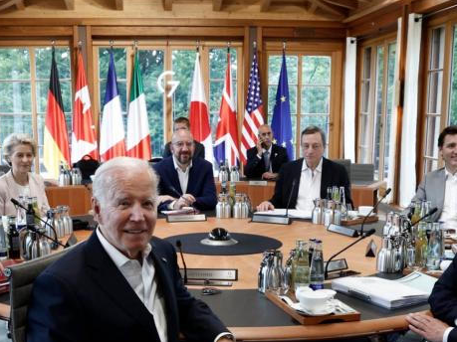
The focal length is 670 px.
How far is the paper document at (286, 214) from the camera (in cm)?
430.5
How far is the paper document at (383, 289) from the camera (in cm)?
245.1
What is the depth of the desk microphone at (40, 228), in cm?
300.6
